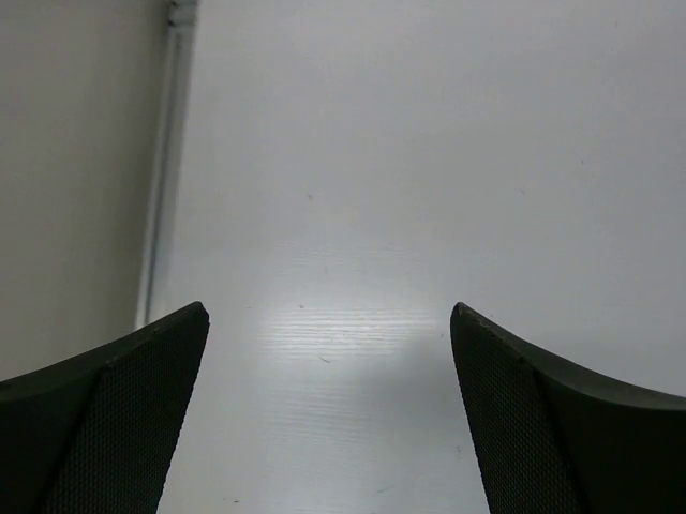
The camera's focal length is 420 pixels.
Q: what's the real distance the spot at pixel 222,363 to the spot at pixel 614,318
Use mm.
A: 377 millimetres
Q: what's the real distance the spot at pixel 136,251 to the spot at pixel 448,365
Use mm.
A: 365 millimetres
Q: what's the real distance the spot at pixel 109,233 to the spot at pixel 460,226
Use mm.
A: 378 millimetres
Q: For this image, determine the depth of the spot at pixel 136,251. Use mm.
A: 482 millimetres
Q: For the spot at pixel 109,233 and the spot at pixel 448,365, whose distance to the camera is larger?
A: the spot at pixel 109,233
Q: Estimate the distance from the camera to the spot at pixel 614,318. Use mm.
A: 379 millimetres
